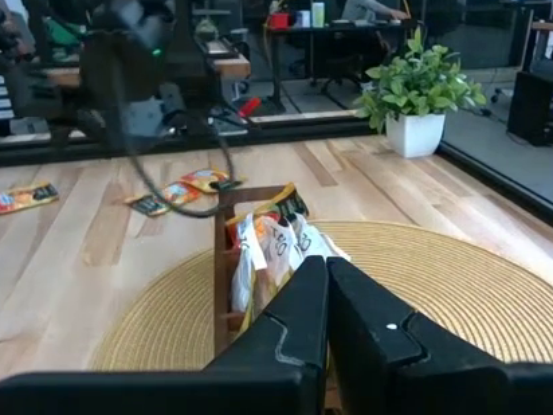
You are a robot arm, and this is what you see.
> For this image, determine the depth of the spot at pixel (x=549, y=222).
about 0.459 m
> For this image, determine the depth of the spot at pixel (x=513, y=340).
about 0.301 m
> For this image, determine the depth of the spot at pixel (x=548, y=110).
about 2.924 m
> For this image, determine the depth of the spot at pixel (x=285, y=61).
about 3.576 m
